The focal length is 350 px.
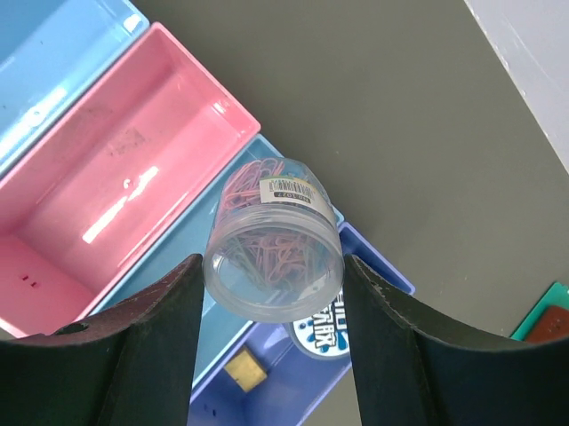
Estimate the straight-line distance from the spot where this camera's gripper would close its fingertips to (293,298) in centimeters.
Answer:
1.9

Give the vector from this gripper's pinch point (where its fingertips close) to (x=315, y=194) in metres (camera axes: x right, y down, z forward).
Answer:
(0.017, -0.029, 0.000)

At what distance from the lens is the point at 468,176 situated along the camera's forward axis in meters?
0.313

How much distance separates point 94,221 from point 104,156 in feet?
0.151

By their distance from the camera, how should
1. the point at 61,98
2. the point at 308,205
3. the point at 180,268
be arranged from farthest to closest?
the point at 61,98 > the point at 308,205 > the point at 180,268

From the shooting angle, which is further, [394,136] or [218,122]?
[394,136]

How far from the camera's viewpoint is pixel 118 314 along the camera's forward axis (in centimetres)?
8.5

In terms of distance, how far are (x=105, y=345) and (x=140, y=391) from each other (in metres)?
0.021

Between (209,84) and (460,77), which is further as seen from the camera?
(460,77)

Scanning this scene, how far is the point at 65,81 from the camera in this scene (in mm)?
227

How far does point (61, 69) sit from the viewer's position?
22.5 cm

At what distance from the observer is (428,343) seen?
64mm

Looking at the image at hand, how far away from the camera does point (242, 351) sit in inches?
10.68

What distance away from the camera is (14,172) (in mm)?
169

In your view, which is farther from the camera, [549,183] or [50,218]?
[549,183]

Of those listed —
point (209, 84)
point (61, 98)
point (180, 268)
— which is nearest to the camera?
point (180, 268)

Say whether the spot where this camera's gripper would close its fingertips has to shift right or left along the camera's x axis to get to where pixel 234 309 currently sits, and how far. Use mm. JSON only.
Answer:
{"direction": "left", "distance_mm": 18}

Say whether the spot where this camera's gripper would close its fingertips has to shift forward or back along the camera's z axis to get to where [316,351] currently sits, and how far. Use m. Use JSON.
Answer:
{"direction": "forward", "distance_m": 0.070}

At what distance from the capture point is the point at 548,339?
33.5cm

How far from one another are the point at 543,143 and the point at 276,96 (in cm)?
26.3

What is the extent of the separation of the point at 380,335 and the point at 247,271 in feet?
0.227

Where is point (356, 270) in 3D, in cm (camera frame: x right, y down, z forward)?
(2.6, 2.0, 12.7)

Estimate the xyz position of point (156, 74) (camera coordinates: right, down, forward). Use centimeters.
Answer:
(-8.3, -9.2, 22.4)

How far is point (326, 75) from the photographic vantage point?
0.883ft

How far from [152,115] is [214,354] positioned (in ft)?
0.540

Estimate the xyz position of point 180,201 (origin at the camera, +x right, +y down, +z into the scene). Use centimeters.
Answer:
(-7.5, -1.1, 25.4)

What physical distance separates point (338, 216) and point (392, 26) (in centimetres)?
17.4
